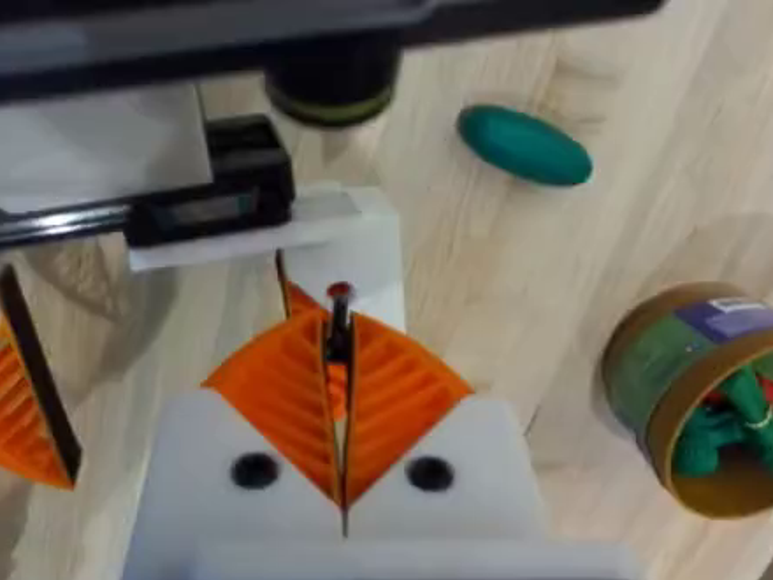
which farther the thin dark screw at <338, 343> vs the dark green vegetable at <526, 145>:
dark green vegetable
depth reading for the bucket at <733, 396> (inches):
16
